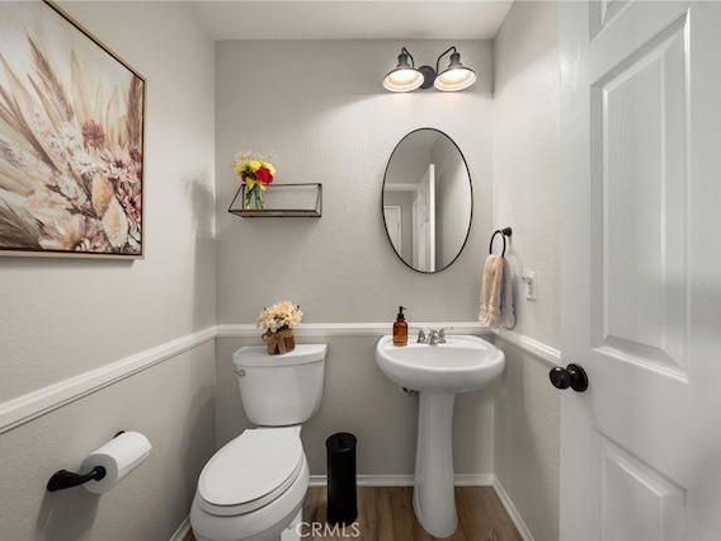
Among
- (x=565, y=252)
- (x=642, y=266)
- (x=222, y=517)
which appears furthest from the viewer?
(x=222, y=517)

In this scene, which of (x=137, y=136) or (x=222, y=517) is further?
(x=137, y=136)

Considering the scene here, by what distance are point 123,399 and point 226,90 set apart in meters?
1.55

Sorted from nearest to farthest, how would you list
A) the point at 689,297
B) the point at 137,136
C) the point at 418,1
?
1. the point at 689,297
2. the point at 137,136
3. the point at 418,1

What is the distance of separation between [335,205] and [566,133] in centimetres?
114

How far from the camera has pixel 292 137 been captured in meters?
1.69

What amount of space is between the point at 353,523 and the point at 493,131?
211cm

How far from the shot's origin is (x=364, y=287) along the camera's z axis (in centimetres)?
169

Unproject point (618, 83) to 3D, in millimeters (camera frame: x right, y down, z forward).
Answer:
(536, -387, 609)

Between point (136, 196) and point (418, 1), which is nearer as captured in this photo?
point (136, 196)

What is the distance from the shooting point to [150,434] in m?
1.22

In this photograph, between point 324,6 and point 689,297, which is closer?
point 689,297

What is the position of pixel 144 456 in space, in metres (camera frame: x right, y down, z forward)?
(-0.69, 0.60, 1.01)

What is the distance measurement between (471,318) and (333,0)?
1716 millimetres

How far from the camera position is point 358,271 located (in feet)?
5.55

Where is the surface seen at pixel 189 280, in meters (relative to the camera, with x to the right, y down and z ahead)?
(-0.81, 0.05, 1.49)

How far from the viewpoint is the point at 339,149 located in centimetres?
169

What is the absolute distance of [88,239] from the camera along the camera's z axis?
984 millimetres

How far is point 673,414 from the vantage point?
0.49 metres

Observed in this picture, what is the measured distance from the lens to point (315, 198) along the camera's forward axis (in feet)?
5.55

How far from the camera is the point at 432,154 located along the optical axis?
1.67 m

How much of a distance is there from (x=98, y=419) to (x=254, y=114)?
1.51m

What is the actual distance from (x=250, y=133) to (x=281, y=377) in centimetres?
130
